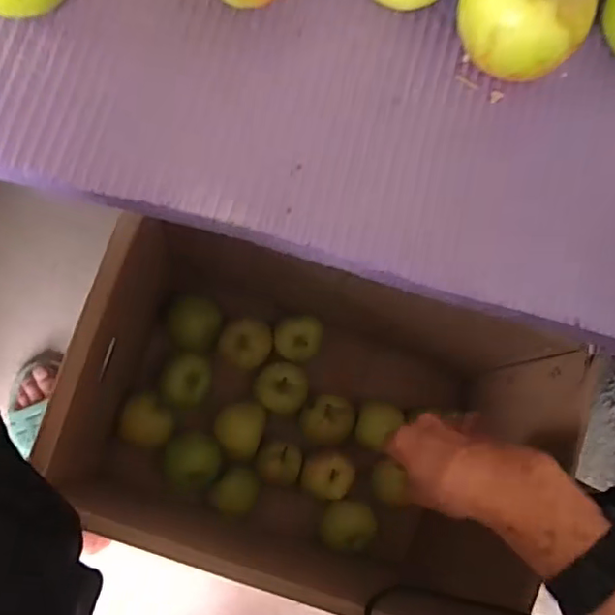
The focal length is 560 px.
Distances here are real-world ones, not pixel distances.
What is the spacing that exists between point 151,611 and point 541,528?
552 mm

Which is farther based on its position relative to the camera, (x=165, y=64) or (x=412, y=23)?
(x=412, y=23)

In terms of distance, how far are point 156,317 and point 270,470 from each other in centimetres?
22.3

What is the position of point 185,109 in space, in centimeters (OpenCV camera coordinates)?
(-6.0, -9.2, 28.2)

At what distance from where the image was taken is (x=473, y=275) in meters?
0.28

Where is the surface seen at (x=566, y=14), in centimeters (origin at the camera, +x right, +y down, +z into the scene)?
(11.4, -12.7, 27.6)

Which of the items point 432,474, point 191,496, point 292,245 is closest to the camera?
point 292,245

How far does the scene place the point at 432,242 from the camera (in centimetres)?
28.4

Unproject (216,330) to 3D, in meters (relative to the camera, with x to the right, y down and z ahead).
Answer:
(-0.107, 0.032, 0.649)

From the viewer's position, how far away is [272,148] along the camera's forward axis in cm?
28.3

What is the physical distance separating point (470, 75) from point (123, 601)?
671 mm

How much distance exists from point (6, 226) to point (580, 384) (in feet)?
2.17

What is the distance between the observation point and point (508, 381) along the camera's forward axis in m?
0.59

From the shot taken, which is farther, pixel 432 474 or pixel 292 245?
pixel 432 474

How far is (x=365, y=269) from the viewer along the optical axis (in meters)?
0.27

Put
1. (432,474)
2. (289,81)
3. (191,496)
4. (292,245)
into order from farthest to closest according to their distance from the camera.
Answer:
(191,496)
(432,474)
(289,81)
(292,245)

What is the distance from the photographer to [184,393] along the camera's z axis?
62.0 centimetres

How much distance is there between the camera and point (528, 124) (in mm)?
317

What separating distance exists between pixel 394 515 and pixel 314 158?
0.49 metres

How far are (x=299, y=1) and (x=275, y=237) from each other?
12.8cm

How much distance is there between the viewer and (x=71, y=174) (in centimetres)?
26.6

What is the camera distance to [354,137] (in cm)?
29.4

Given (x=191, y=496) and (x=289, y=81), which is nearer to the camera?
(x=289, y=81)
